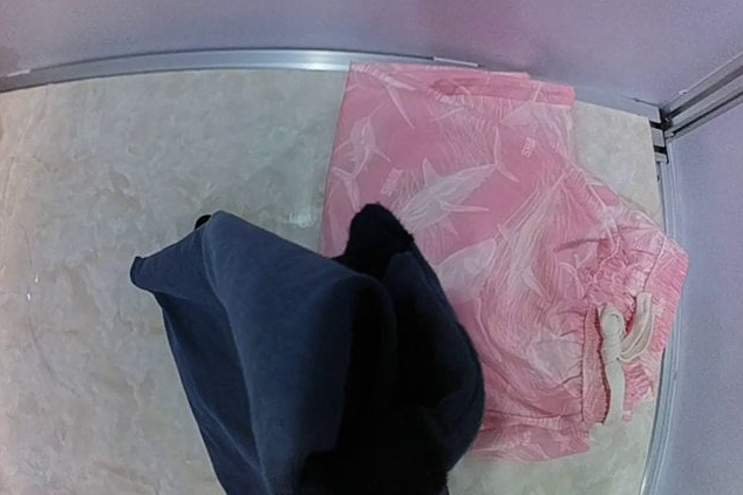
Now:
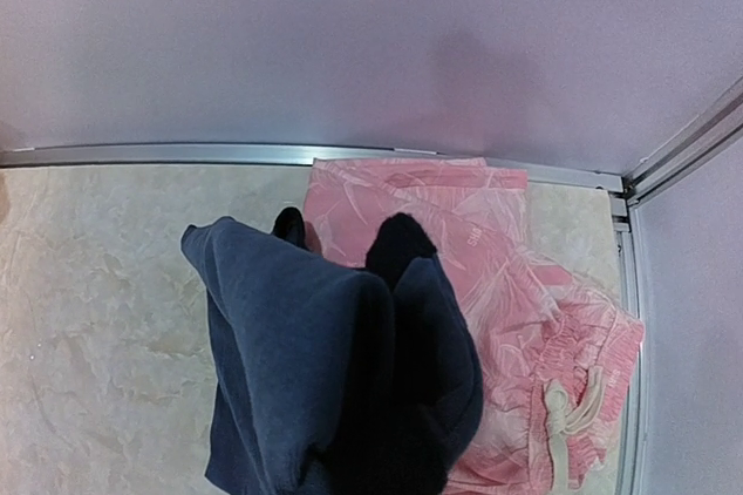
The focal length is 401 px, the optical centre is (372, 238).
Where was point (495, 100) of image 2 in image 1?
[552, 7]
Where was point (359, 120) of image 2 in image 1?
[403, 20]
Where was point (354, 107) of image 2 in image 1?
[401, 5]
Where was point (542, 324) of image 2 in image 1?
[599, 242]
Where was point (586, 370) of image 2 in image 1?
[634, 297]
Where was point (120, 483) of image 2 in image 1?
[130, 431]
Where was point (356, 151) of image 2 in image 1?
[391, 58]
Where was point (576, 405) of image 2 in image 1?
[626, 333]
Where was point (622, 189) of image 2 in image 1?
[660, 120]
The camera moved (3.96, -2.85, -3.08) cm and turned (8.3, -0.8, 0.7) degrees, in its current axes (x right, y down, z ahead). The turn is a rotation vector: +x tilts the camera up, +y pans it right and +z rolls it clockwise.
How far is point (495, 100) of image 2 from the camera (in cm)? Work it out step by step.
Same point in image 1: (552, 7)
Lens distortion: too large to triangulate
Depth ~ 30.1 cm
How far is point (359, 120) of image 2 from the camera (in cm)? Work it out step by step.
Same point in image 1: (403, 20)
Lens distortion: too large to triangulate
Depth ~ 34.6 cm
